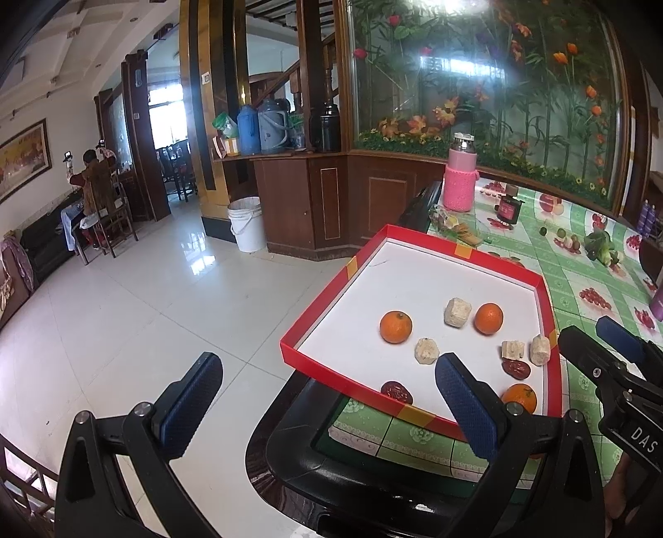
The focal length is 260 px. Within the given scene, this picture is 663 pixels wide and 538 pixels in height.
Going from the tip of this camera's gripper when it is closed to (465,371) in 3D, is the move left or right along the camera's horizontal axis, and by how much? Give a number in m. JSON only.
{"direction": "right", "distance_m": 0.055}

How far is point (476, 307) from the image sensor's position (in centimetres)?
26.8

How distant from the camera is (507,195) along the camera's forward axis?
0.473 m

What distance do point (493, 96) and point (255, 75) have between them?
4.136m

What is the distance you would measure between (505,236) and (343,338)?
0.423 m

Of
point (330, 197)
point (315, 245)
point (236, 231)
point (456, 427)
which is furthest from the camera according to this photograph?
point (236, 231)

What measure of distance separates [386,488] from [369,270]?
251 millimetres

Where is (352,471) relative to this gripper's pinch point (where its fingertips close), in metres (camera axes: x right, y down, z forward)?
(0.016, 0.099, 0.010)

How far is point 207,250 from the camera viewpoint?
6.444ft

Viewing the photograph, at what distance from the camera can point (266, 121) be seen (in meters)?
1.276

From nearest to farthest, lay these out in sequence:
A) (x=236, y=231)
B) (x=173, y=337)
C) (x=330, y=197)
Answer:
1. (x=173, y=337)
2. (x=330, y=197)
3. (x=236, y=231)

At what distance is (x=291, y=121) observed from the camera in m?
1.366

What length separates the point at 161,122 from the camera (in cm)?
298.5

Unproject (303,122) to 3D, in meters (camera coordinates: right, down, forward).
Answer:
(-0.152, -0.952, 1.330)

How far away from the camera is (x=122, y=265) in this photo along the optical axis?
1.909 metres

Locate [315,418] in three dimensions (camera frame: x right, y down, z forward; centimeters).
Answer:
(-1.0, 10.9, 18.0)

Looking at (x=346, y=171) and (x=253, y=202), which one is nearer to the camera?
(x=346, y=171)

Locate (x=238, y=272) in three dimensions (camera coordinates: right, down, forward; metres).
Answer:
(-0.624, -0.053, 1.687)

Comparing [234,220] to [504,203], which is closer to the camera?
[504,203]

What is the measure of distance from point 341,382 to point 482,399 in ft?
0.417

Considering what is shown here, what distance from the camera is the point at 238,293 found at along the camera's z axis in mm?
1493

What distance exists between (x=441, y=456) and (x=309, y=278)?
1.454m

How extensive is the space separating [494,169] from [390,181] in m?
0.620

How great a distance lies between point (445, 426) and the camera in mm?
148

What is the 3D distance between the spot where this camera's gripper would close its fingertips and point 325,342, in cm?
10.9

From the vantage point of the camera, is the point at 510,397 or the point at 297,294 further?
the point at 297,294

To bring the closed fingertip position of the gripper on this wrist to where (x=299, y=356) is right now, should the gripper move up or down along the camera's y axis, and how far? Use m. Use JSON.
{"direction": "down", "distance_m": 0.026}
